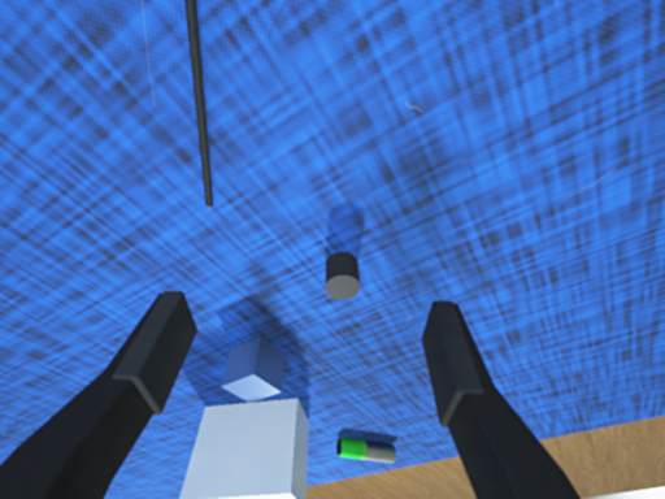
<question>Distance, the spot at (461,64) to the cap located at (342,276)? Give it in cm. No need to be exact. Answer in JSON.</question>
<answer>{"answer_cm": 11}</answer>
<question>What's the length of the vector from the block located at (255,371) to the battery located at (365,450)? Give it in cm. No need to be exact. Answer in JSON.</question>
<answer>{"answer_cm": 21}</answer>
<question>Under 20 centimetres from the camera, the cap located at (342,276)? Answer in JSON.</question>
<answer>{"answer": true}</answer>
